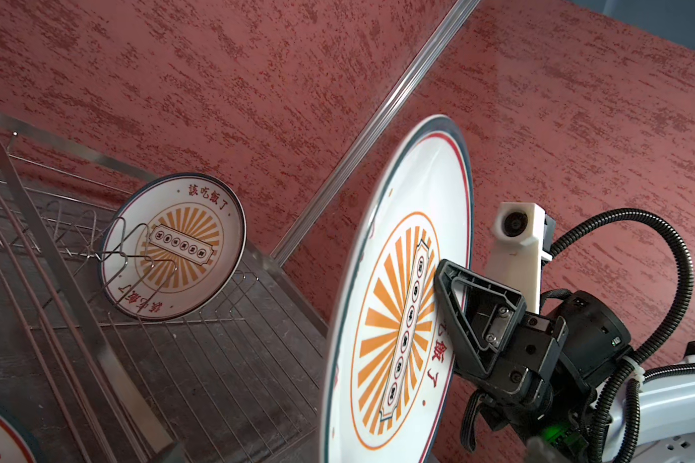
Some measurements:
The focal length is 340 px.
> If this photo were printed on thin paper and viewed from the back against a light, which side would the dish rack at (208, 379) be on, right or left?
right
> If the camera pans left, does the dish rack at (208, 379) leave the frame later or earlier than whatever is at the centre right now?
later
